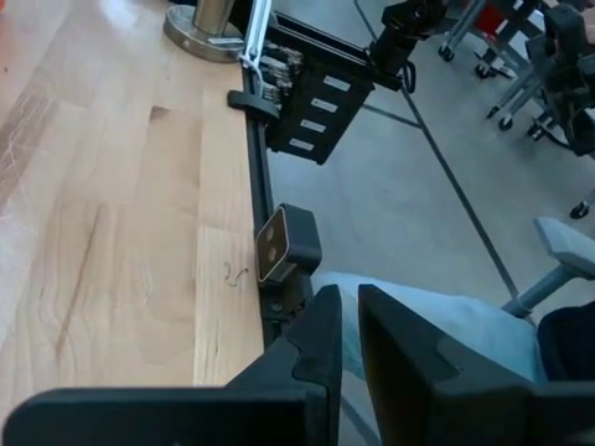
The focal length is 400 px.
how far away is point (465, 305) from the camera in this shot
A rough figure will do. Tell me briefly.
Seen from the camera, point (465, 305) lies at a depth of 62 centimetres.

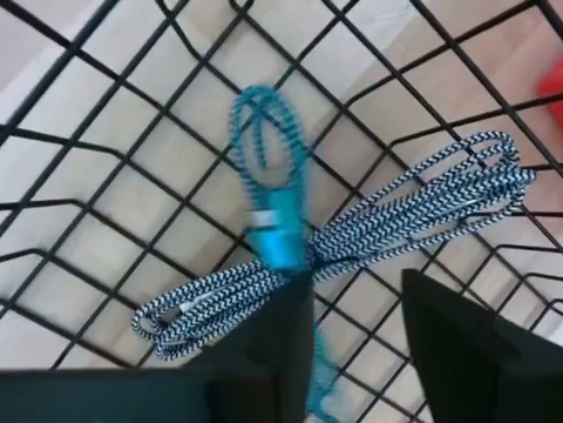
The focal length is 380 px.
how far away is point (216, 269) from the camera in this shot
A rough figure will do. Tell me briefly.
Seen from the camera, point (216, 269) lies at a depth of 17 centimetres.

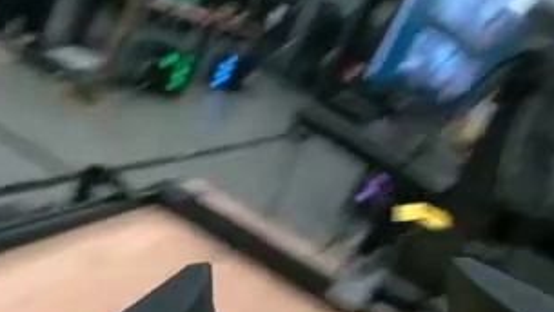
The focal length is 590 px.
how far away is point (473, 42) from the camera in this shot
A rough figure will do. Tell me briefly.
Seen from the camera, point (473, 42) lies at a depth of 166 centimetres.

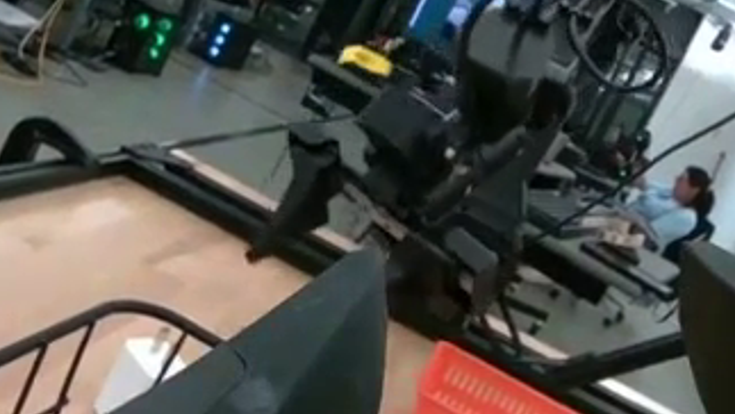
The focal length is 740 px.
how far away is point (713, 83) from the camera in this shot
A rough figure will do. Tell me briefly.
Seen from the camera, point (713, 83) lies at a depth of 442 centimetres.

